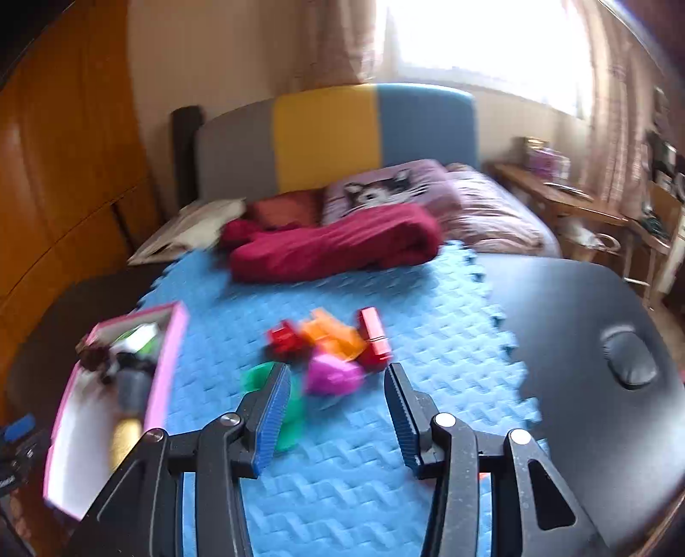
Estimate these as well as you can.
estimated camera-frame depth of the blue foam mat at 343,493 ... 160 millimetres
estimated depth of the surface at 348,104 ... 740 millimetres
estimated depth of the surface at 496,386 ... 214 millimetres
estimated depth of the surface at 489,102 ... 822 millimetres
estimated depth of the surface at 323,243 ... 367 millimetres
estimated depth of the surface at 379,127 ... 766 millimetres
